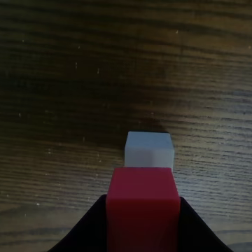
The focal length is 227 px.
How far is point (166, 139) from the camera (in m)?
0.132
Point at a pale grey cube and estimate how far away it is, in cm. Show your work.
Position in the image: (149, 150)
Edges: (125, 148), (173, 150)
Size in pixels = √((173 − 125)² + (150 − 148)²) = 48 px
Physical size ≈ 2.5 cm
Depth = focal length × physical size / size in pixels = 227 × 2.5 / 48 = 11.8 cm
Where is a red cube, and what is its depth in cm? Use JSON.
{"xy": [144, 199], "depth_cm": 7.7}
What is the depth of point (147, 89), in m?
0.135
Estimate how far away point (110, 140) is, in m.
0.144
